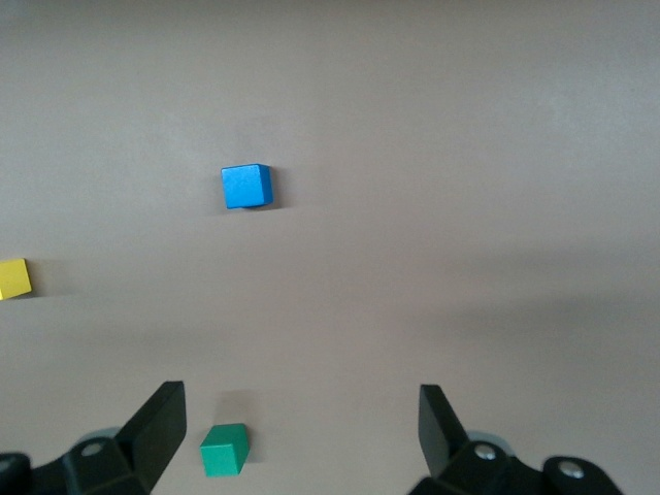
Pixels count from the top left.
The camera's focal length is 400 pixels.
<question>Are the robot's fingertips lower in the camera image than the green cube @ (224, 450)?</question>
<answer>No.</answer>
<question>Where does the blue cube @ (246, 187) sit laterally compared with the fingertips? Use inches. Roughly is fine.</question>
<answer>That's 3 in left.</answer>
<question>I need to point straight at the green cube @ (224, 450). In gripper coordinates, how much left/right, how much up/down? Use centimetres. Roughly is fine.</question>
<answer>Go 13 cm left and 25 cm down.</answer>
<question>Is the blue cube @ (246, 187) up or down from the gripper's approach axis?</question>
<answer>It's up in the gripper's frame.</answer>
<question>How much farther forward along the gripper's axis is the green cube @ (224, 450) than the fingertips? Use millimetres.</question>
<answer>Close to 341 mm.</answer>
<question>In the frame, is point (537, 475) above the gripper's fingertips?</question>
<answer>No.</answer>
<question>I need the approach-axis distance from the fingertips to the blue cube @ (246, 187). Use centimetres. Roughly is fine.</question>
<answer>32 cm.</answer>
